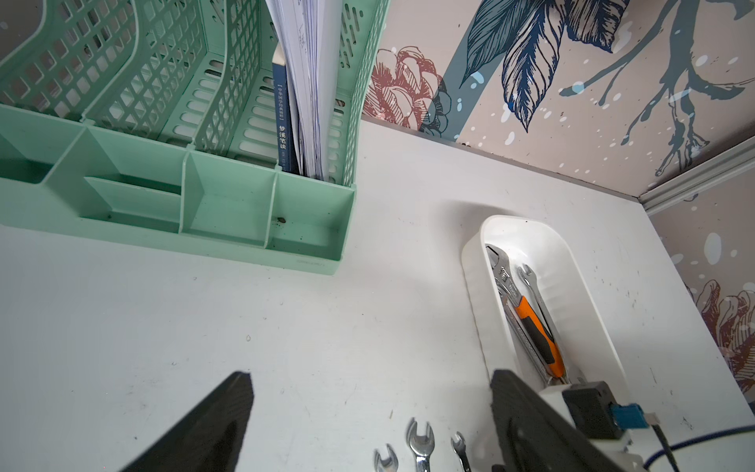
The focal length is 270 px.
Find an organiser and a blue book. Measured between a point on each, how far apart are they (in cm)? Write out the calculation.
Organiser: pixel (140, 143), depth: about 24.5 cm
Blue book: pixel (287, 156), depth: about 26.7 cm
Difference in the image plane: about 13.0 cm
Depth difference = 26.7 - 24.5 = 2.2 cm
Straight-line distance = sqrt(difference in the image plane^2 + depth difference^2) = sqrt(13.0^2 + 2.2^2) = 13.2 cm
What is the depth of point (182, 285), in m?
0.28
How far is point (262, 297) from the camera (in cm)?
29.8
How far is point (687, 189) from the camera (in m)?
0.64
